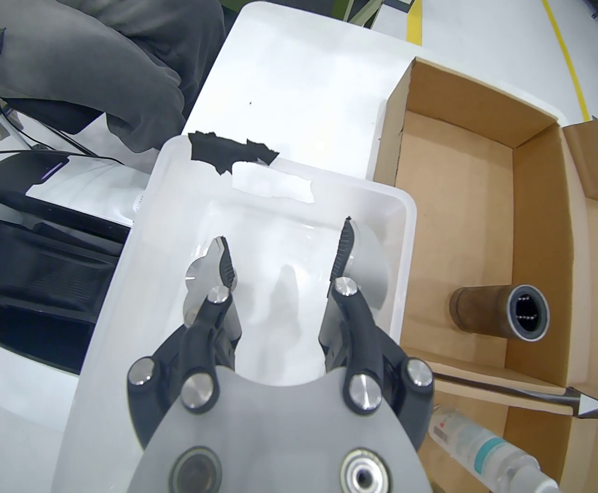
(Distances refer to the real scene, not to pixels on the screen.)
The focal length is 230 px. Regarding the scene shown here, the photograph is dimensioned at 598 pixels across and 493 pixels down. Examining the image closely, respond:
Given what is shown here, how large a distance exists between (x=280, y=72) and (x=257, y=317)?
0.324 metres

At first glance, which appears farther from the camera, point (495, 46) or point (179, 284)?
point (495, 46)

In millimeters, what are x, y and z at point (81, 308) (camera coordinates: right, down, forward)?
(-492, 166, 492)

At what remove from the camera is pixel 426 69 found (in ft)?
0.805

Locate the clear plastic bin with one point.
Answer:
(406, 220)

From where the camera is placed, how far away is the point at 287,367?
8.95 inches

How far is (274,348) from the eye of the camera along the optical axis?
0.230m

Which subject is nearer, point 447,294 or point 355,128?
point 447,294

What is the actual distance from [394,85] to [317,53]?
0.122m

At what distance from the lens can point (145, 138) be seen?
0.433 meters

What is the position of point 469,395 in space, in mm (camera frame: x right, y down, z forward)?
(147, 132, 171)

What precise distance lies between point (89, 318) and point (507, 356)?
2.543 feet

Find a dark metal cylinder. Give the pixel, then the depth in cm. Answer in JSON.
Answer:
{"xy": [500, 311], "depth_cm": 18.9}

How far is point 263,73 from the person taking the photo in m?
0.301

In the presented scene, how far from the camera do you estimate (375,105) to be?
1.000 ft

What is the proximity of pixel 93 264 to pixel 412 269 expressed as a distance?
2.172 feet

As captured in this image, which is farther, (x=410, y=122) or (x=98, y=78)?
(x=98, y=78)

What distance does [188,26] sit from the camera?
429mm

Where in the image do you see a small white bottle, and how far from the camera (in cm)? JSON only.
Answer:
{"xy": [475, 449], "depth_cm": 16.2}

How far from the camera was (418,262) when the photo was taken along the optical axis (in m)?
0.259
